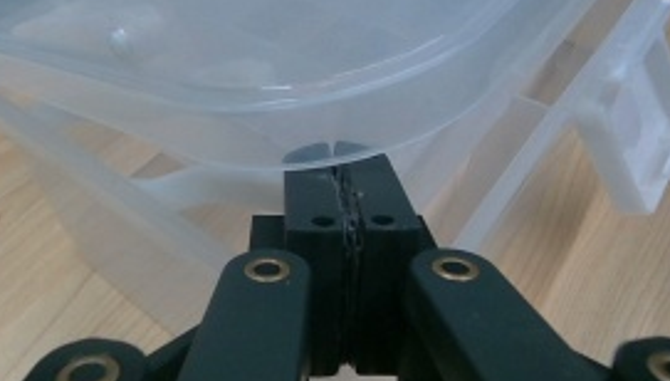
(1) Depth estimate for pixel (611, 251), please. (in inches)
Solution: 10.0
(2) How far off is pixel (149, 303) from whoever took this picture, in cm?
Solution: 21.5
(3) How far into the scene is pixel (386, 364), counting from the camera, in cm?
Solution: 9.0
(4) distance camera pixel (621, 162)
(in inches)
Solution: 7.5
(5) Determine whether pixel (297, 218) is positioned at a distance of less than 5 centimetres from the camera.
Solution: No.
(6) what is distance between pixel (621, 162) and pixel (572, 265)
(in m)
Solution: 0.071
